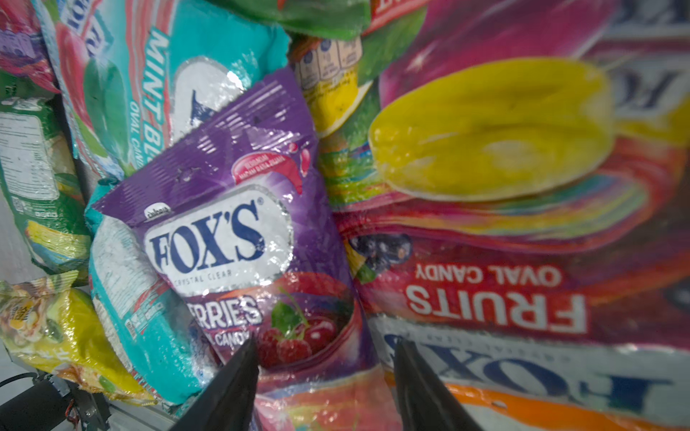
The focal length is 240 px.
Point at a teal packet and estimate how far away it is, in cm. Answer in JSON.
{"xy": [156, 338], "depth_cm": 14.1}
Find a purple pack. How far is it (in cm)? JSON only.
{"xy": [224, 207], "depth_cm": 8.7}
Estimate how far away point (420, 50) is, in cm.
6.5
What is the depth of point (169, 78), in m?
0.098
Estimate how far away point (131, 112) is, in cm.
11.2
